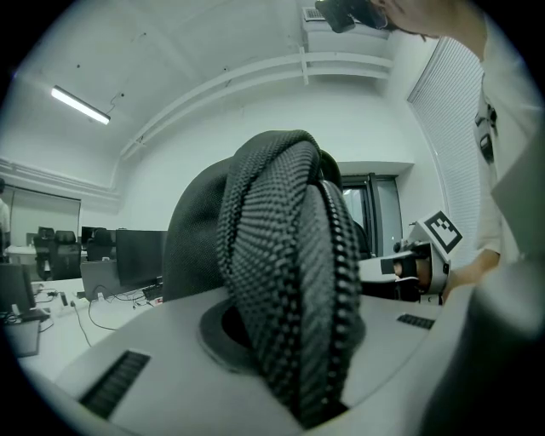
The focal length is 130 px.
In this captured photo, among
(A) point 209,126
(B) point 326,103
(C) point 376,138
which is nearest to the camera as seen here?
(C) point 376,138

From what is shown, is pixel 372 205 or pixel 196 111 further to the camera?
pixel 196 111

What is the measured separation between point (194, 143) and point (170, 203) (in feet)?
2.841

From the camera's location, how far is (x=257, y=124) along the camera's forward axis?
1237mm

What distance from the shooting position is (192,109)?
3.994ft

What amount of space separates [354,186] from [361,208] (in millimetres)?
255

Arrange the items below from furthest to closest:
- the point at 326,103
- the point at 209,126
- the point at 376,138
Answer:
1. the point at 209,126
2. the point at 326,103
3. the point at 376,138

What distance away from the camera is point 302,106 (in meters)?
1.139

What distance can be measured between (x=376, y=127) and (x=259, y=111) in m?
1.297

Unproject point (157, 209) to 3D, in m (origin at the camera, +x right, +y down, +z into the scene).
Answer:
(-1.687, -0.103, 1.493)

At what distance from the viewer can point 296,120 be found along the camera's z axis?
1135 millimetres

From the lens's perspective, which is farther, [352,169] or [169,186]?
[169,186]

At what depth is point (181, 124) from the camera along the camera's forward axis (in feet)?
5.291

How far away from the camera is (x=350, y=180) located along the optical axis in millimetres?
1176

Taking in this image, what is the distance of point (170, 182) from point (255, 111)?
1457 millimetres

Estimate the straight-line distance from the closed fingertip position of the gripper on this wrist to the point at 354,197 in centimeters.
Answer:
148.0

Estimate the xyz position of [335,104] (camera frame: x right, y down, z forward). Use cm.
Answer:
(67.0, -122.8, 105.1)

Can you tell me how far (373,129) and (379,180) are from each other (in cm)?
52.8

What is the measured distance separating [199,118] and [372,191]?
2.472 metres

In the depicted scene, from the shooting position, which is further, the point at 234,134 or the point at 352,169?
the point at 234,134

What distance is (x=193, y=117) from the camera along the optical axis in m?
1.552

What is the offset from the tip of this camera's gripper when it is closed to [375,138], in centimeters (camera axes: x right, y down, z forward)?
(96.1, -80.5, 81.2)

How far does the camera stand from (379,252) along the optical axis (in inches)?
39.05

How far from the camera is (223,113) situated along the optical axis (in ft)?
4.571

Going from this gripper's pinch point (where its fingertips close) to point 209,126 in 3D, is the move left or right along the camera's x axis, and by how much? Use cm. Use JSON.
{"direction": "left", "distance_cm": 89.1}

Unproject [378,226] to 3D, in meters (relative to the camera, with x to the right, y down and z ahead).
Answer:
(0.987, 0.086, 1.023)
